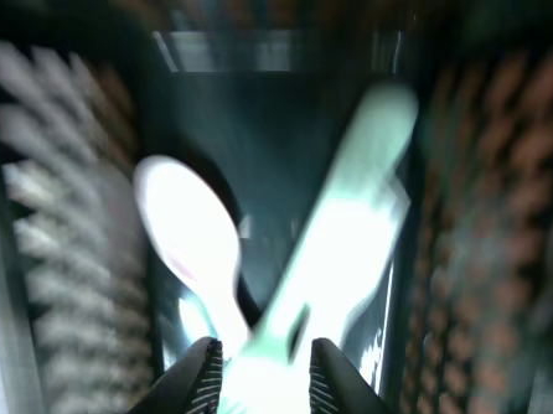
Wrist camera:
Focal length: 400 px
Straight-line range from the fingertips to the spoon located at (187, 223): 7.6 cm.
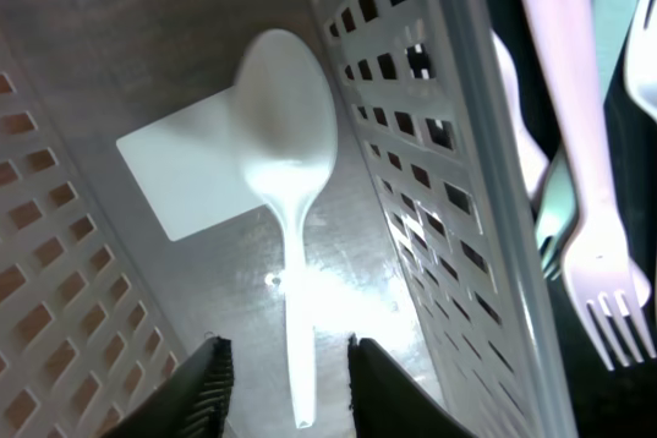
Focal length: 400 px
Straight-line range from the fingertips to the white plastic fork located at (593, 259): 13.5 cm.
